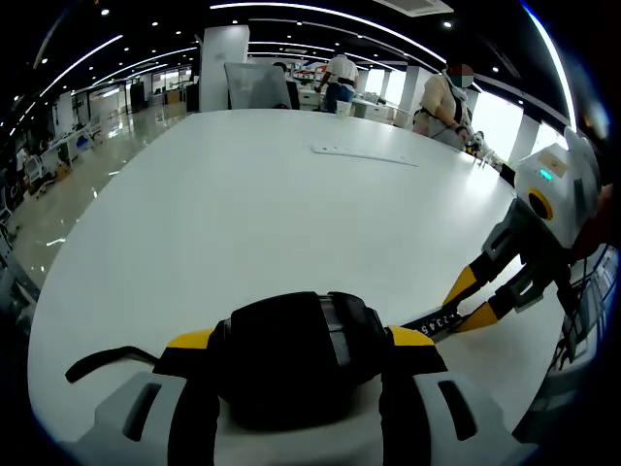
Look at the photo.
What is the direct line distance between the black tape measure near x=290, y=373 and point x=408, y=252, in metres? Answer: Just about 0.220 metres.
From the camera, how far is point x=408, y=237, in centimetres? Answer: That's 25.6 centimetres.
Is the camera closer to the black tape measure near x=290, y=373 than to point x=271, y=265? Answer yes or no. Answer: yes
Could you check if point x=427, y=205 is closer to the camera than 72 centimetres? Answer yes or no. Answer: yes
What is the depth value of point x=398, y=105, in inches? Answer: Close to 173.6 inches.
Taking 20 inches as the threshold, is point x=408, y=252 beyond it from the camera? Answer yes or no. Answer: no
